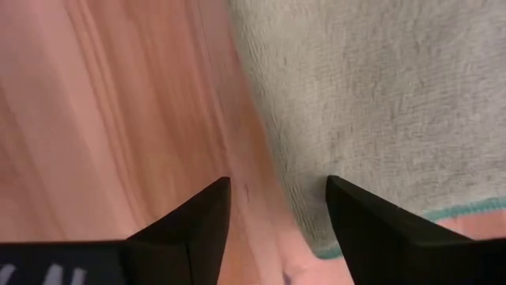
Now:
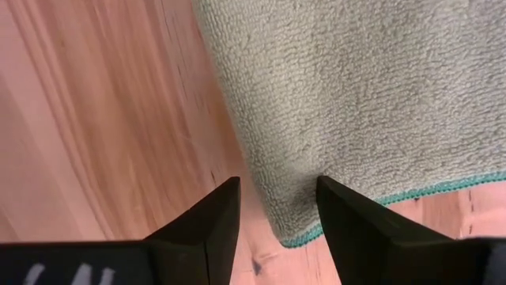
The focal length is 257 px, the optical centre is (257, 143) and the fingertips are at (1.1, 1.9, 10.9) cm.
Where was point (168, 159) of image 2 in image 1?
[204, 169]
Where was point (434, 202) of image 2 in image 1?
[481, 220]
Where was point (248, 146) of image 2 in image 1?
[278, 158]
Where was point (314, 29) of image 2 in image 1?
[346, 49]
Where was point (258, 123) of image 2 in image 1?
[286, 135]
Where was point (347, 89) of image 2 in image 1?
[381, 104]
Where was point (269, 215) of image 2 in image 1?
[300, 225]
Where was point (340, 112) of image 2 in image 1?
[374, 126]
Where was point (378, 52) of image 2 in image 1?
[412, 68]
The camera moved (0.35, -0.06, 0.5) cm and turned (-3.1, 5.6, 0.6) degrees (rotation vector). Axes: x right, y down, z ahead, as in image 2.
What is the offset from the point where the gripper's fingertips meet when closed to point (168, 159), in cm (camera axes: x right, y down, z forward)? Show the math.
In image 1: (204, 169)
Lens distortion: small
Corrected for the turn = (204, 169) rotated by (3.1, -5.6, -0.6) degrees = (178, 156)
Disparity in x = 178 - 168 = 10 px
Pixels from centre = 178 - 257 = -79 px
Depth = (focal length * move right - pixels from centre * move ahead) / disparity = (257 * 0.35 - (-79) * 0.5) / 10 = (89.95 - (-39.5)) / 10 = 129.45 / 10 = 12.9 cm
Right of the camera = (x - centre x) * depth / focal length = (168 - 257) * 12.9 / 257 = -4.5 cm
Down from the camera = (y - centre y) * depth / focal length = (159 - 143) * 12.9 / 257 = 0.8 cm
Offset = (right, down, depth) - fingertips = (-4.5, 0.8, 12.9) - (1.1, 1.9, 10.9) = (-5.6, -1.1, 2.0) cm
Between the fingers? no
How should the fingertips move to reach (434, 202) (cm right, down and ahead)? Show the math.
In image 1: (481, 220)
Lens distortion: small
Corrected for the turn = (481, 220) rotated by (3.1, -5.6, -0.6) degrees = (438, 198)
Disparity in x = 438 - 434 = 4 px, too small to triangulate
Estimated depth: about 12.4 cm
Right of the camera: about 8.7 cm
Down from the camera: about 2.9 cm
Offset = (right, down, depth) - fingertips = (8.7, 2.9, 12.4) - (1.1, 1.9, 10.9) = (7.6, 1.0, 1.5) cm
Between the fingers? no
